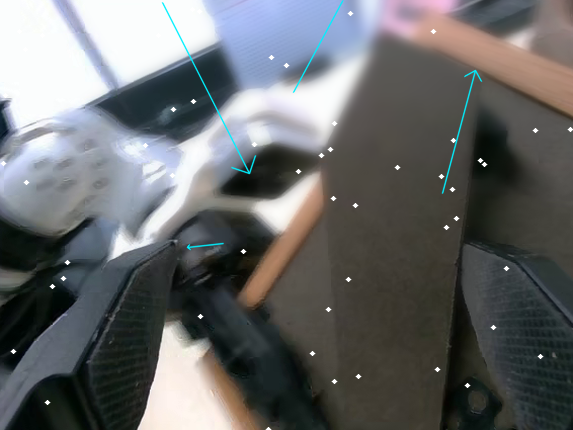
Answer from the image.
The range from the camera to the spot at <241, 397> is 15.9 cm.
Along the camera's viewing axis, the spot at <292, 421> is 14.6 cm out.
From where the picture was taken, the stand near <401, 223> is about 10.8 cm away.
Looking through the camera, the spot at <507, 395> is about 7.9 cm away.
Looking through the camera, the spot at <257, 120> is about 16.3 cm away.
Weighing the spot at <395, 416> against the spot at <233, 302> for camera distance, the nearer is the spot at <395, 416>.
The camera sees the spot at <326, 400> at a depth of 14.5 cm.
